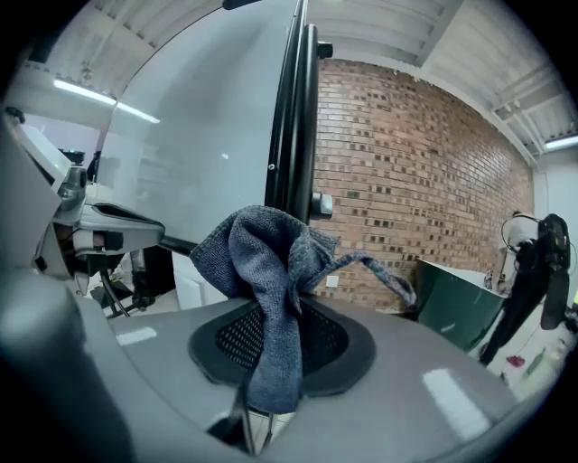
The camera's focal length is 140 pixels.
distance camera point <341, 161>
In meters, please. 0.820 meters
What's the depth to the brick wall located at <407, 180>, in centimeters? 73.7 centimeters
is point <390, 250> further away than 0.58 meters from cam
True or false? true
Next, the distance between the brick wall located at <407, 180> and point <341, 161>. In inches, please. 19.6 inches
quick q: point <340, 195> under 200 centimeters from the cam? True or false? true
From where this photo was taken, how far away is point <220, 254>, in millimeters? 94 millimeters
